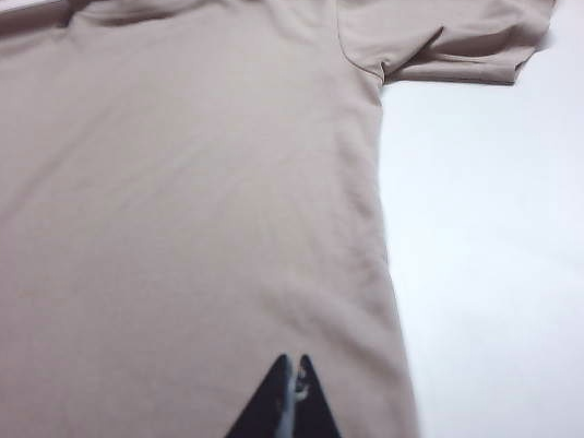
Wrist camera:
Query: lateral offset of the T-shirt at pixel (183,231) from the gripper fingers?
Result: left 10.9 centimeters
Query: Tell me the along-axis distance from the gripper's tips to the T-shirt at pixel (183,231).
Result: 22.7 centimeters
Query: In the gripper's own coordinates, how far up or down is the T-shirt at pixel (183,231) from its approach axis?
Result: down 14.6 centimeters
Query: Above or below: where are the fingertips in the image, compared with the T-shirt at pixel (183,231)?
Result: below
